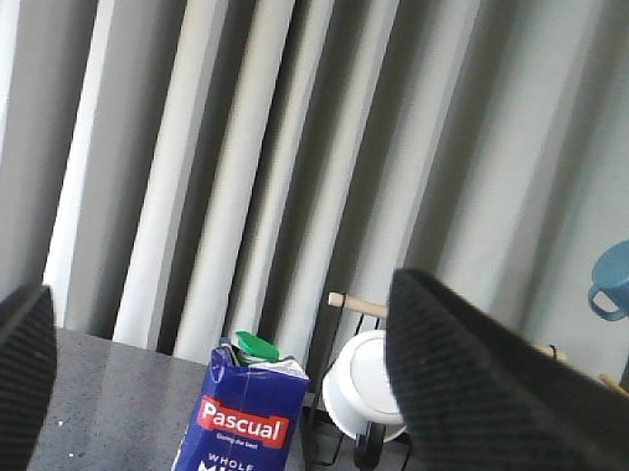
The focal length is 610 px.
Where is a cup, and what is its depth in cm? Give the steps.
Location: (357, 391)
Edges: (349, 341), (367, 428)
Span in pixels = √((367 − 349)² + (428 − 341)²) = 89 px
True span ≈ 8.1 cm
Distance = focal length × true span / span in pixels = 610 × 8.1 / 89 = 55.5 cm
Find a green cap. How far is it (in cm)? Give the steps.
Location: (252, 345)
Edges: (237, 337), (278, 358)
Span in pixels = √((278 − 237)² + (358 − 337)²) = 46 px
True span ≈ 3.2 cm
Distance = focal length × true span / span in pixels = 610 × 3.2 / 46 = 42.4 cm
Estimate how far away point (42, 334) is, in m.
0.102
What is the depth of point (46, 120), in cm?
78.5
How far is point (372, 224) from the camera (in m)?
0.766
